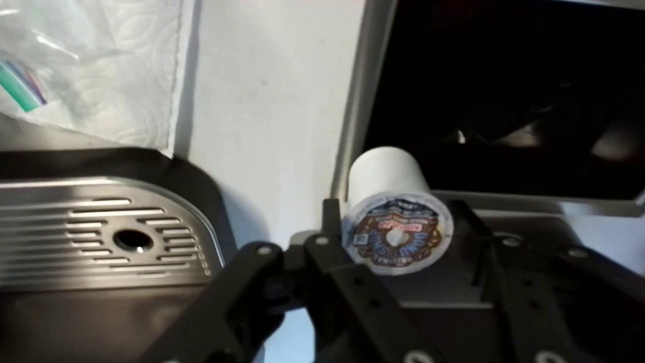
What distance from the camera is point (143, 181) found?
0.243 metres

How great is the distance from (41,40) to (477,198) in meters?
0.321

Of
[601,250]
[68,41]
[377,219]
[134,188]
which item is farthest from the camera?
[601,250]

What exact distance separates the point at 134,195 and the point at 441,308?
0.217 metres

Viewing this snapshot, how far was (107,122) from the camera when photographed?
242mm

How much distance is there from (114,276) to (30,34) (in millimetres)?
189

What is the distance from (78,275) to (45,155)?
0.102 meters

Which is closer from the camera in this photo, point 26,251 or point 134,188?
point 134,188

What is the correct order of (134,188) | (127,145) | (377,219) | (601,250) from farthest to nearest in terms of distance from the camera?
(601,250)
(127,145)
(134,188)
(377,219)

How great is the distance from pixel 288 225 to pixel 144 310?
138 mm

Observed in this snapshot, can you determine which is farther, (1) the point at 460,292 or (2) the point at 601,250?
(2) the point at 601,250

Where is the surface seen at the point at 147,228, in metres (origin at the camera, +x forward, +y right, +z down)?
(0.268, -0.129, 0.033)

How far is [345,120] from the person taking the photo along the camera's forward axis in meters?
0.258

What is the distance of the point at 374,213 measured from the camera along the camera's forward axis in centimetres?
15.4

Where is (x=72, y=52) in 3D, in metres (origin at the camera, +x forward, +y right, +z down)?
(0.214, -0.146, -0.076)

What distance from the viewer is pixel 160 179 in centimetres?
25.1

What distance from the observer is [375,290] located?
93 millimetres

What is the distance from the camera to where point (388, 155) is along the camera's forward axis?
0.568 feet

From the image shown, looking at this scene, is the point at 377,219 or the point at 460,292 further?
the point at 460,292

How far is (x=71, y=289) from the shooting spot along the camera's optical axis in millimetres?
312

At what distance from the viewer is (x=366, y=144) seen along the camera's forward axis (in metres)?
0.272

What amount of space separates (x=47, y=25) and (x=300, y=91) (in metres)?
0.144

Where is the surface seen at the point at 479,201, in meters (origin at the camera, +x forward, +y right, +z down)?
(0.316, 0.132, 0.016)
